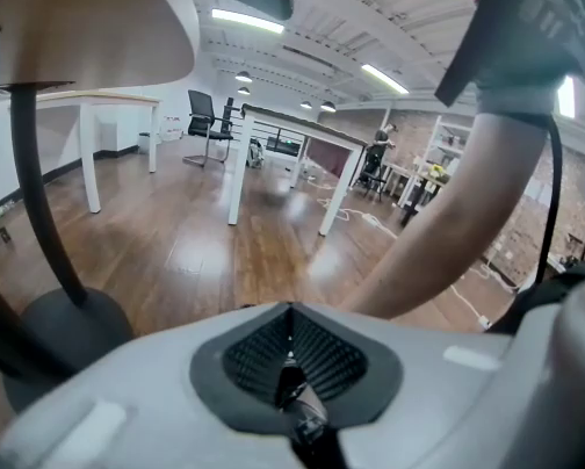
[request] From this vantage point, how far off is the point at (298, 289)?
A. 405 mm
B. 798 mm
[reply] B.
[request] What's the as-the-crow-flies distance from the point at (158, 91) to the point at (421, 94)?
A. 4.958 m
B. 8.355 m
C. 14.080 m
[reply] A.
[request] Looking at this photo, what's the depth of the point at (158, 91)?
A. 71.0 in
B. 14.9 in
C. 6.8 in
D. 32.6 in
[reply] A.
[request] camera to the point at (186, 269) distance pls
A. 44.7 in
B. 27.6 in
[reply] B.
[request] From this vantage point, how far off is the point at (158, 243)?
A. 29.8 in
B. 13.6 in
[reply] A.
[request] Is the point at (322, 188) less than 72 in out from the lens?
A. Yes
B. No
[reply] B.
